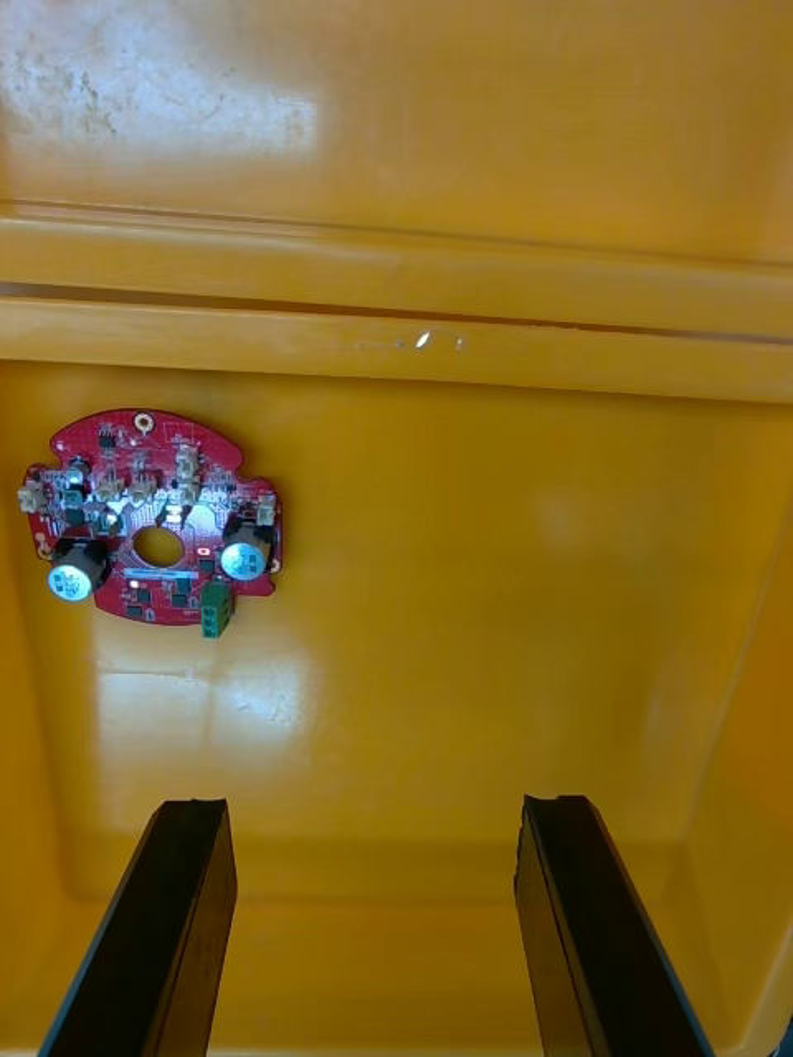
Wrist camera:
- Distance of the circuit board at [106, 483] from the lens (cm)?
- 22.5 centimeters
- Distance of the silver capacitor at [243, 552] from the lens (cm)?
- 22.2 centimeters
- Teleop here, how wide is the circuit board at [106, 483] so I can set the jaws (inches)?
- 3.5 inches
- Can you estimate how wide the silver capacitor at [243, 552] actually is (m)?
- 0.017 meters
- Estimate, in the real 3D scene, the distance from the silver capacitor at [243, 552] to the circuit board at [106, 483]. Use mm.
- 54 millimeters
